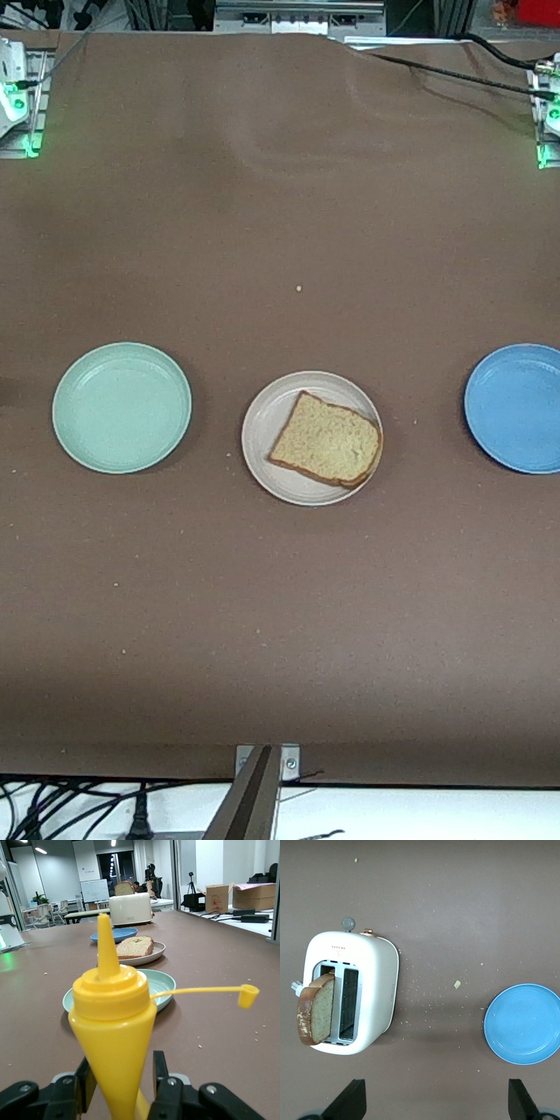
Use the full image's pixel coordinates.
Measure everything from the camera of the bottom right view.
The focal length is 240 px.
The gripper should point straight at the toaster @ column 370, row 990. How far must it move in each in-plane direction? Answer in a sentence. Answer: Slide 13.5 cm left and 4.2 cm up.
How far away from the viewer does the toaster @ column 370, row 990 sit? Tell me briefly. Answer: Roughly 42.2 cm.
